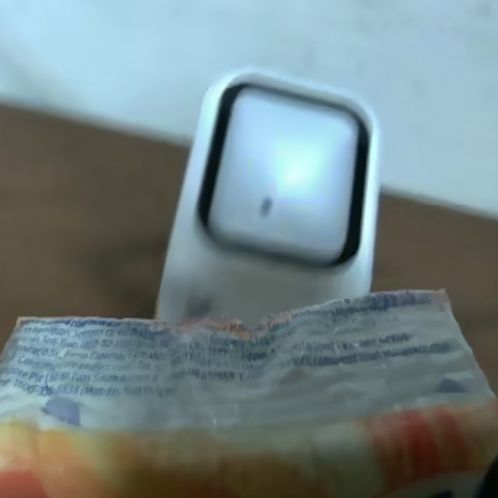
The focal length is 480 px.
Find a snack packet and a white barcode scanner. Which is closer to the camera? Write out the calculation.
Snack packet: at (333, 402), depth ≈ 6.5 cm
White barcode scanner: at (274, 232), depth ≈ 20.0 cm
Comparison: 6.5 < 20.0
Closer to the camera: snack packet
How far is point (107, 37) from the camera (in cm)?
26.3
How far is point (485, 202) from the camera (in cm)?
33.0
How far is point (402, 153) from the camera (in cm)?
30.4
